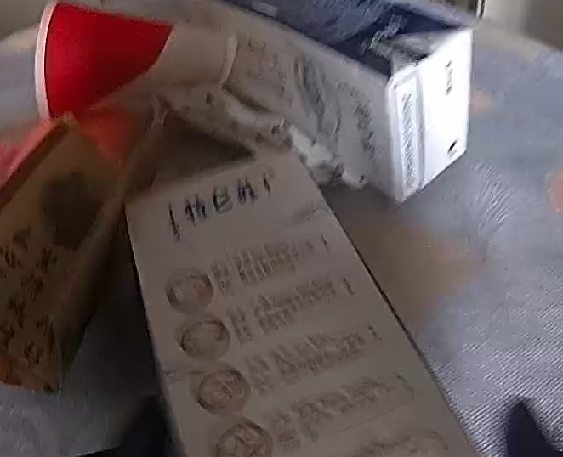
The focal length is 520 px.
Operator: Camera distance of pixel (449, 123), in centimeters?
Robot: 17.0 cm.
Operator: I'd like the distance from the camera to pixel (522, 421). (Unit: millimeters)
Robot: 91 mm.
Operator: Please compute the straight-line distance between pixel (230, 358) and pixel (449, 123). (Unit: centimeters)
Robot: 11.1 cm.
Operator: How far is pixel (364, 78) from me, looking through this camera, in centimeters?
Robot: 14.9 cm.
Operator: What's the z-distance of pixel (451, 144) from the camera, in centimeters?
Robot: 17.8 cm.
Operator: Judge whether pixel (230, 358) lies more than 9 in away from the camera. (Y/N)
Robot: N.
